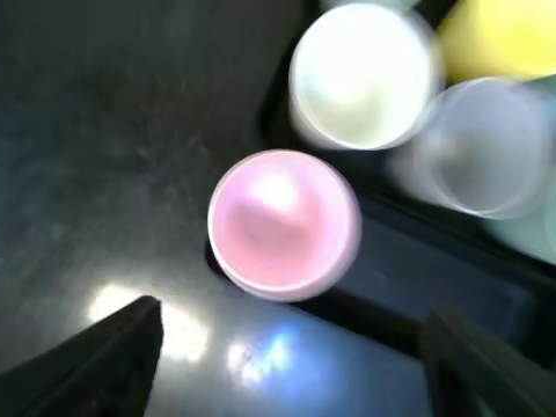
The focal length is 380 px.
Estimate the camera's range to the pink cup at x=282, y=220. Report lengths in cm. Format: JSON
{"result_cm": 20.4}

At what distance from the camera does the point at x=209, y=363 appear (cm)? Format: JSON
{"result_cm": 27.8}

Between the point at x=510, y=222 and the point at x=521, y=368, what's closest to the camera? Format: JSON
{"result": "point at x=521, y=368"}

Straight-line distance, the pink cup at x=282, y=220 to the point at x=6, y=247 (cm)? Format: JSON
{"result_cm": 20.6}

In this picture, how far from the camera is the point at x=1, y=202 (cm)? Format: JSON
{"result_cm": 26.3}

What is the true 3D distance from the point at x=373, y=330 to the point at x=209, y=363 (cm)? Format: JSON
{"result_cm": 12.7}

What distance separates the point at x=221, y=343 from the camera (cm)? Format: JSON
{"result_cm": 27.9}

